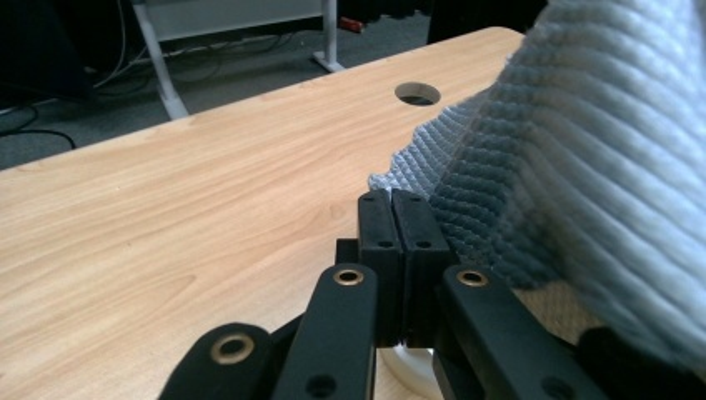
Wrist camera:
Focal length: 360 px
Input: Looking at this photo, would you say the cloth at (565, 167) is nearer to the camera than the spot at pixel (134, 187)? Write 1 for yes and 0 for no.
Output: 1
